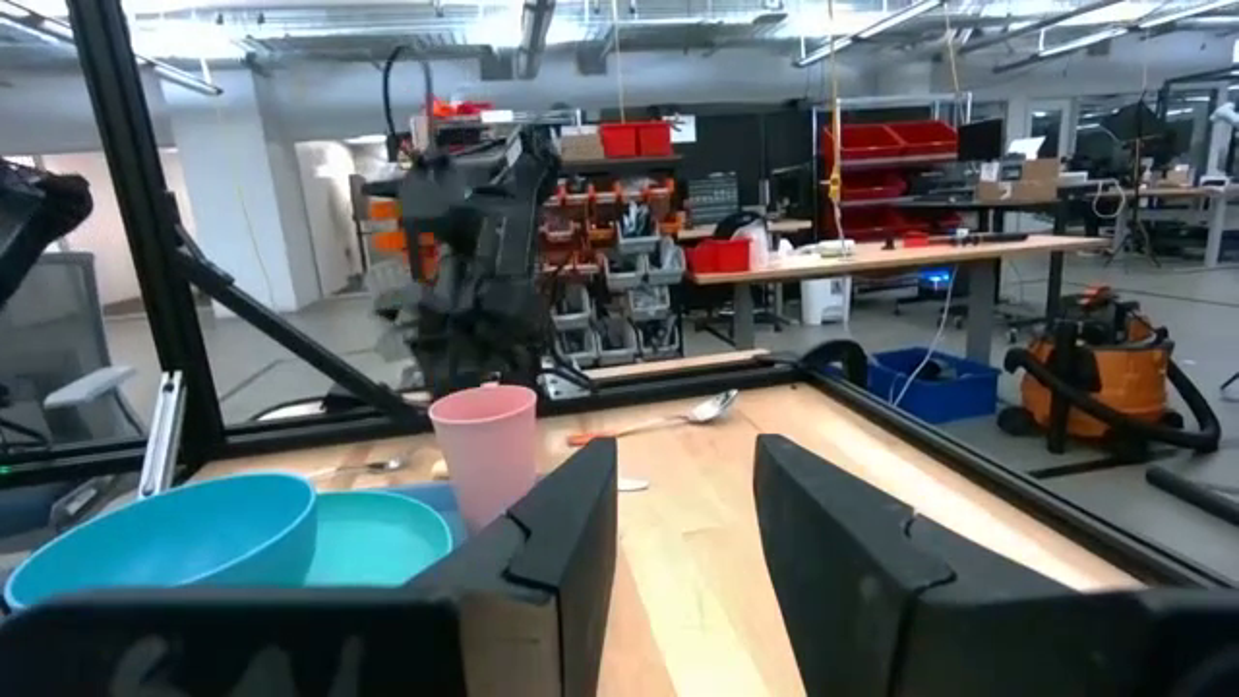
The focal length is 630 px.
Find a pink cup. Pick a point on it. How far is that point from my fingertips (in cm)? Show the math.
Where the fingertips would meet: at (682, 458), depth: about 10.9 cm
Pink cup: at (484, 423), depth: about 44.9 cm
Forward = object depth - fingertip depth = 44.9 - 10.9 = 34.0 cm
Right of the fingertips: about -10.8 cm
Down from the fingertips: about 3.2 cm
Total distance = sqrt(forward^2 + right^2 + down^2) = sqrt(34.0^2 + (-10.8)^2 + 3.2^2) = 35.8 cm
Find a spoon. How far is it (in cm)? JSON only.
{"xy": [717, 405], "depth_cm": 72.0}
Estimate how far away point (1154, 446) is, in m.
2.235
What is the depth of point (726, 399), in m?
0.728
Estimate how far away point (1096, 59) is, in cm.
501.5
